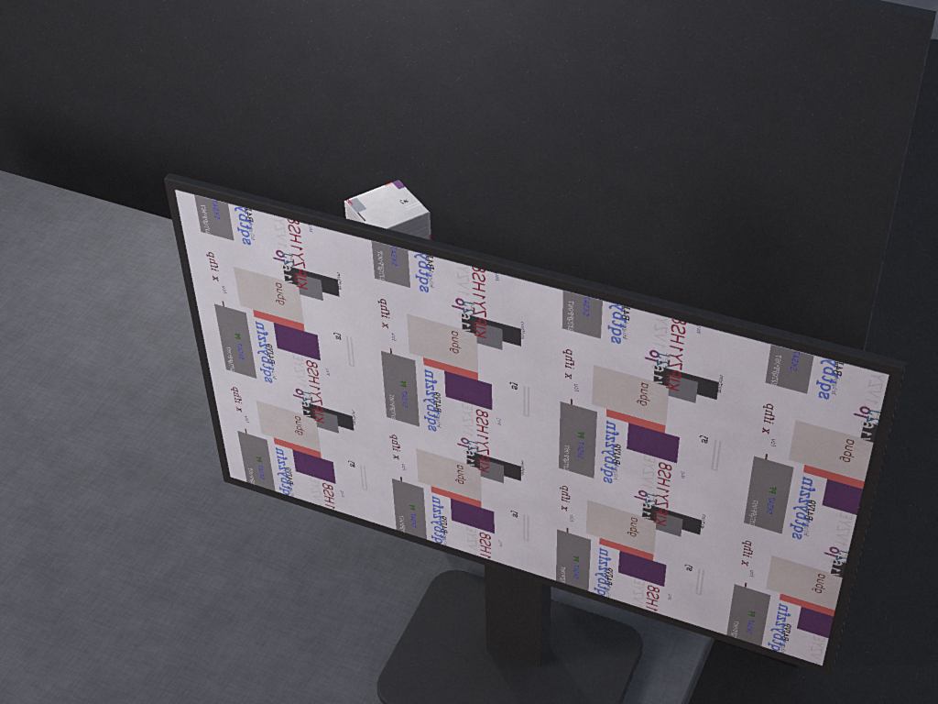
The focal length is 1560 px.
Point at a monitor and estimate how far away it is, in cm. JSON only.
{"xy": [535, 445], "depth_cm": 124.3}
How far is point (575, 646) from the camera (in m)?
1.48
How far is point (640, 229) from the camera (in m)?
2.11
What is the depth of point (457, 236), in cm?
226.9
